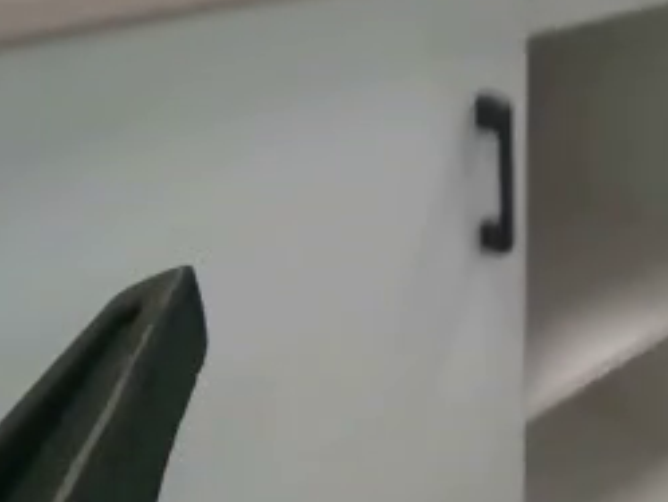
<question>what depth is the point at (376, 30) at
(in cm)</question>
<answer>The camera is 46.2 centimetres from the point at (376, 30).</answer>
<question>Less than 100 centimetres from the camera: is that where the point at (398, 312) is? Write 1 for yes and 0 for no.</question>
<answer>1</answer>
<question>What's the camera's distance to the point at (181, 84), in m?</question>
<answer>The depth is 0.413 metres.</answer>
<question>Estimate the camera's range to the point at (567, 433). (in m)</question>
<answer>Somewhere near 1.059 metres.</answer>
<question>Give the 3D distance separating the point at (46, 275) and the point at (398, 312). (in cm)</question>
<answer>About 20.9 centimetres, straight-line.</answer>
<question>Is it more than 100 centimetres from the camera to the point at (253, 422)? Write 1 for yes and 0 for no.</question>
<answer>0</answer>
